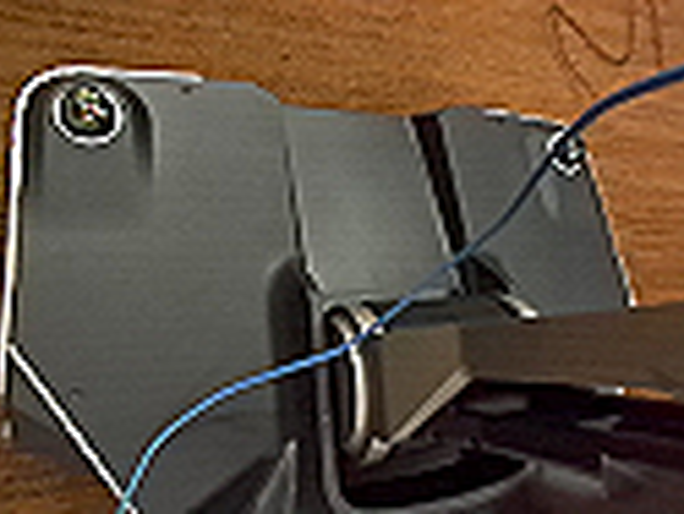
How far into the scene is the spot at pixel (314, 467), counting from the camera? -> about 40.0 cm
Can you tell how far the spot at pixel (615, 467) is from the camera? -> about 11.9 cm
need distance the spot at pixel (347, 177) to the spot at pixel (314, 467) -> about 29.6 cm
Is the spot at pixel (413, 358) less than 20 cm out from the lens? Yes or no? -> no
The spot at pixel (287, 287) or the spot at pixel (352, 41): which one is nearer the camera? -> the spot at pixel (287, 287)
Along the viewing direction, how far away is the spot at pixel (79, 330)? -> about 39.1 cm
In the actual world, the spot at pixel (79, 330) is how far from the spot at pixel (413, 358)? -> about 25.7 cm
